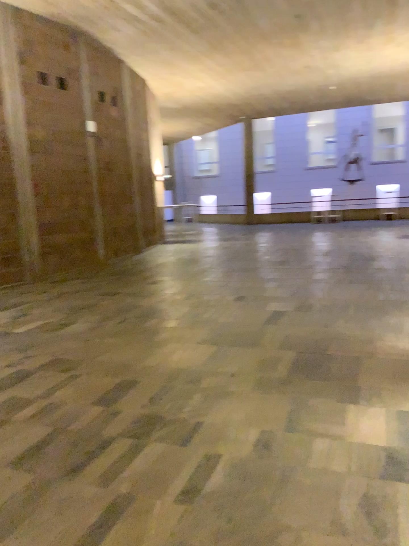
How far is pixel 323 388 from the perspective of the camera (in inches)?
126

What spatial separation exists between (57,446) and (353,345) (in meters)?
2.59

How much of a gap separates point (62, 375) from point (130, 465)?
150 cm

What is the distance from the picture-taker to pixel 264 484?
219 cm

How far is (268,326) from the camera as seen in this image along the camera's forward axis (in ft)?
15.4

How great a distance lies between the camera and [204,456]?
8.02 feet

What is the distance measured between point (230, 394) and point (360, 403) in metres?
0.86

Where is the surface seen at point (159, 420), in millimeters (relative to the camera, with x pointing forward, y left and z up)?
(2869, 277, -968)

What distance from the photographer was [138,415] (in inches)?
116

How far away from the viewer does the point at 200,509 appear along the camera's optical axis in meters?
2.04

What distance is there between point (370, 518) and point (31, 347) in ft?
11.2

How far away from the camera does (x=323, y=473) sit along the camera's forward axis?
224cm

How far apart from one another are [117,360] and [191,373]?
0.75 metres

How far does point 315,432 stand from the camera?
2.62 m

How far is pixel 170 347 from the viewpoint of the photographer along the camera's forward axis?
420cm

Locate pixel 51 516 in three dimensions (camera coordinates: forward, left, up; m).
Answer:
(2.05, 0.69, -1.12)

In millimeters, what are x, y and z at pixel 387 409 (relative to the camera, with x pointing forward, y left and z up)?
(2846, -1156, -893)
